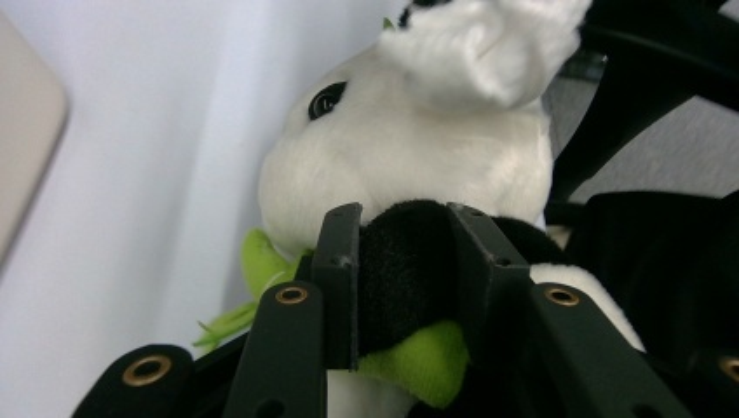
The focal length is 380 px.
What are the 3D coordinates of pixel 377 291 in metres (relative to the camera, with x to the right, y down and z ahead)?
(0.002, 0.020, 0.090)

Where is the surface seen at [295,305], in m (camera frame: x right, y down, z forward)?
(-0.013, 0.017, 0.066)

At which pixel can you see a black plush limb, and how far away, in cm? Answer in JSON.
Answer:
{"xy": [401, 262], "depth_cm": 9.3}

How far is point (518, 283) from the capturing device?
7.3cm

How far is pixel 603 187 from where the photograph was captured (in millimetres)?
1100

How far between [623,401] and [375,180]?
0.101m

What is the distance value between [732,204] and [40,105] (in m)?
0.555

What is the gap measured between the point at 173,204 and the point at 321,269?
19.6 cm

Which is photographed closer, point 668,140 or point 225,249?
point 225,249

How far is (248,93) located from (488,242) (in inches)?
9.31

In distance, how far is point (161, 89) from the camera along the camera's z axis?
0.853ft

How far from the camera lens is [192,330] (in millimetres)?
210

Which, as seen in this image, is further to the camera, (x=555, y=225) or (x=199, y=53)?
(x=555, y=225)

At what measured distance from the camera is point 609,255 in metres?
0.351

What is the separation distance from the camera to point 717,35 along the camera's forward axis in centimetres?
31.7

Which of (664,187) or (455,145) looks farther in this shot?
(664,187)

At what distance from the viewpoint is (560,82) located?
1225 mm

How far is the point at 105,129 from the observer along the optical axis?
0.245 m
